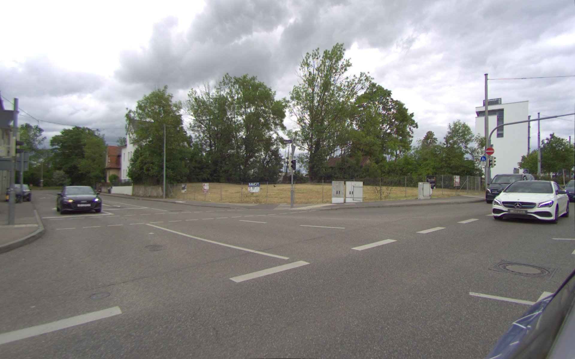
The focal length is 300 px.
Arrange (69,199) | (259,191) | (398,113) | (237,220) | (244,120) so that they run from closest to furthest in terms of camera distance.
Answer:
(237,220), (69,199), (259,191), (244,120), (398,113)

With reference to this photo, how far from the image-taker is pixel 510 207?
33.7ft

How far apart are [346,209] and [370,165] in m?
24.5

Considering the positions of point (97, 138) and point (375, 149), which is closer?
point (375, 149)

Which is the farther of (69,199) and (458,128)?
(458,128)

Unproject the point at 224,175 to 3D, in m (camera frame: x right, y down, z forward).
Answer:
(-8.55, -0.05, 43.16)

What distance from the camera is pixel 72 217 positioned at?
12.6 m

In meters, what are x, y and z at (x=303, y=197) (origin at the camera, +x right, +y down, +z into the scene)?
(1.47, 1.59, 22.44)

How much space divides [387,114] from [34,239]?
46.0 metres

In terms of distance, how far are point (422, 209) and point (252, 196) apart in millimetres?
13743

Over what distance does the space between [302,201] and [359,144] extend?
844 inches

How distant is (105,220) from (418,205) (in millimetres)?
15455

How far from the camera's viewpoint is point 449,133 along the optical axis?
3250 centimetres

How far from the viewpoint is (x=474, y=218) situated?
10568 millimetres

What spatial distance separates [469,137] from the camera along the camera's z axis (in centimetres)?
3083

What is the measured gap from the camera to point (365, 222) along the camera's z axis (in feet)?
33.3

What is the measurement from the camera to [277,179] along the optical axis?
47742mm

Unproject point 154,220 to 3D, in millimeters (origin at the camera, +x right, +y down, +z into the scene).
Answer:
(-4881, 1616, 11220)

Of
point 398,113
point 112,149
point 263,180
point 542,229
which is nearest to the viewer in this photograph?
point 542,229

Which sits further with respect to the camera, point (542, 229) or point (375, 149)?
point (375, 149)

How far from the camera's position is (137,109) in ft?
113

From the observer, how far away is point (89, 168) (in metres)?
71.0

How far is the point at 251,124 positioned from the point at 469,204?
30139mm
